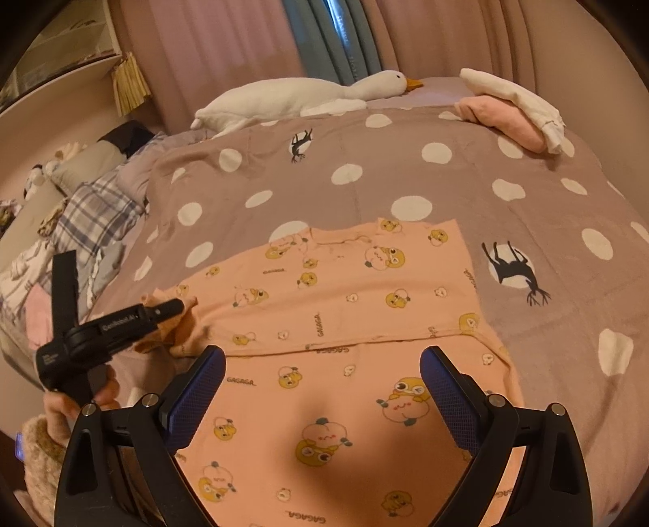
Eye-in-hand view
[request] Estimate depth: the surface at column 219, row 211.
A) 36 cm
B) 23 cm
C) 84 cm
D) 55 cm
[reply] D) 55 cm
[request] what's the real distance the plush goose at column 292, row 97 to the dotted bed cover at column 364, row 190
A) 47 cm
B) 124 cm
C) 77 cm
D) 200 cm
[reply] A) 47 cm
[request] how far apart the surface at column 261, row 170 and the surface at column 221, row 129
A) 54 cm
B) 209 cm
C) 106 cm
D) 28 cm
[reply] D) 28 cm
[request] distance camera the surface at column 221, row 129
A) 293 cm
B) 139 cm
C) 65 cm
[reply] C) 65 cm
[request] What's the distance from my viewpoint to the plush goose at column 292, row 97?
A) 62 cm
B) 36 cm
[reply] A) 62 cm
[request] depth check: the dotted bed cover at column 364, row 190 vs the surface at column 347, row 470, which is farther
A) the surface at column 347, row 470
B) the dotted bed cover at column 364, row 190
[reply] B) the dotted bed cover at column 364, row 190
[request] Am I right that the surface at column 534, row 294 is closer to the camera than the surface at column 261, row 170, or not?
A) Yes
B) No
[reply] A) Yes
